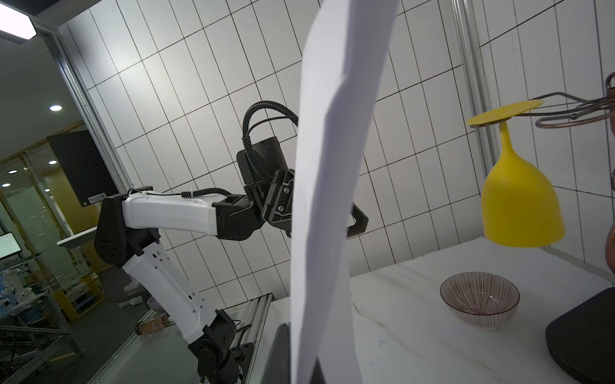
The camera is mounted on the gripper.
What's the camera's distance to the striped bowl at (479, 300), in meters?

around 0.475 m

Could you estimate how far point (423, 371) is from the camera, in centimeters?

around 40.2 cm

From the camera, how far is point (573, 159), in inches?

around 19.5 in

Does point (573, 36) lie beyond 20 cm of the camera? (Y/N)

Y

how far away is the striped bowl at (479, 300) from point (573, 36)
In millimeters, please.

around 452 mm

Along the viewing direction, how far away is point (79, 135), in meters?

around 0.695 m

